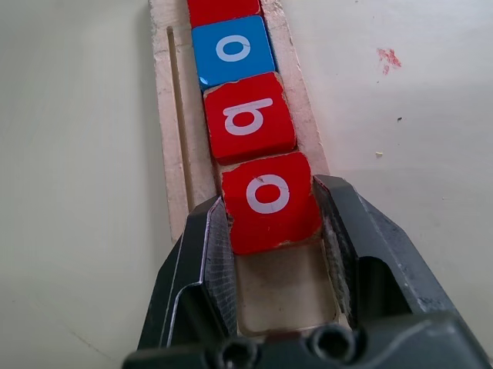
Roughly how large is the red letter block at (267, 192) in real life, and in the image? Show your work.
Actual size ≈ 3.0 cm
Edges: (261, 159), (278, 246)
Size in the image = sqrt((278 - 261)^2 + (246 - 159)^2) = 89 px
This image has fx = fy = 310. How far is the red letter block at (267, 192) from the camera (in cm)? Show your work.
Depth = focal length * actual size / size in the image = 310 * 3.0 / 89 = 10.4 cm
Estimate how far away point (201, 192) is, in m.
0.110
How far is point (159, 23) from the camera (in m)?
0.130
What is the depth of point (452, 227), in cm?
10.4
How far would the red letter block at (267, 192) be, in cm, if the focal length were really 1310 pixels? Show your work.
Depth = focal length * actual size / size in the image = 1310 * 3.0 / 89 = 44.2 cm
